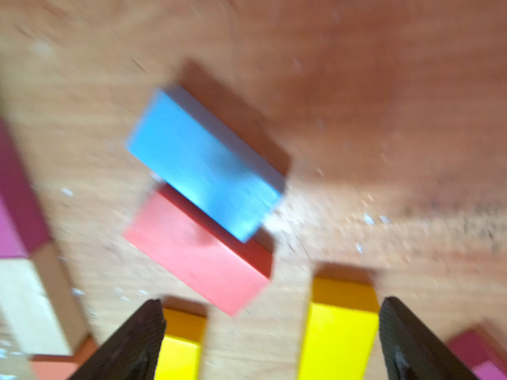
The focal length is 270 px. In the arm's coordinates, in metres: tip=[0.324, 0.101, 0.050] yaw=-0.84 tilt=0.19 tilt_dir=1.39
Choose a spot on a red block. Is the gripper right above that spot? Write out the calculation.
Red block: pixel (225, 268)
Going straight down, the gripper lands at: (283, 249)
Error right in the image ≈ -0.023 m
Error up in the image ≈ 0.001 m
Image right, in the arm's axes = (cos(yaw), sin(yaw)) = (cos(-0.84), sin(-0.84)) = (0.667, -0.745)
Image up, in the arm's axes = (-sin(yaw), cos(yaw)) = (0.745, 0.667)
Move = error right * image right + error up * image up = -0.023 * (0.667, -0.745) + 0.001 * (0.745, 0.667) = (-0.015, 0.018) m
Target = tip + move = (0.324, 0.101) + (-0.015, 0.018) = (0.309, 0.119) m
Length of the move = sqrt((-0.015)^2 + 0.018^2) = 0.023 m
Lined up (within 0.02 m)? 0.023 >= 0.02, so no
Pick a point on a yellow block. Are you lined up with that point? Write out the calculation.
Yellow block: pixel (341, 329)
Going straight down, the gripper lands at: (283, 249)
Error right in the image ≈ 0.028 m
Error up in the image ≈ -0.027 m
Image right, in the arm's axes = (cos(yaw), sin(yaw)) = (cos(-0.84), sin(-0.84)) = (0.667, -0.745)
Image up, in the arm's axes = (-sin(yaw), cos(yaw)) = (0.745, 0.667)
Move = error right * image right + error up * image up = 0.028 * (0.667, -0.745) + (-0.027) * (0.745, 0.667) = (-0.001, -0.039) m
Target = tip + move = (0.324, 0.101) + (-0.001, -0.039) = (0.323, 0.062) m
Length of the move = sqrt((-0.001)^2 + (-0.039)^2) = 0.039 m
Lined up (within 0.02 m)? 0.039 >= 0.02, so no
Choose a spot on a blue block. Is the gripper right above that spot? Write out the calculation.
Blue block: pixel (182, 141)
Going straight down, the gripper lands at: (283, 249)
Error right in the image ≈ -0.038 m
Error up in the image ≈ 0.052 m
Image right, in the arm's axes = (cos(yaw), sin(yaw)) = (cos(-0.84), sin(-0.84)) = (0.667, -0.745)
Image up, in the arm's axes = (-sin(yaw), cos(yaw)) = (0.745, 0.667)
Move = error right * image right + error up * image up = -0.038 * (0.667, -0.745) + 0.052 * (0.745, 0.667) = (0.013, 0.063) m
Target = tip + move = (0.324, 0.101) + (0.013, 0.063) = (0.337, 0.164) m
Length of the move = sqrt(0.013^2 + 0.063^2) = 0.064 m
Lined up (within 0.02 m)? 0.064 >= 0.02, so no
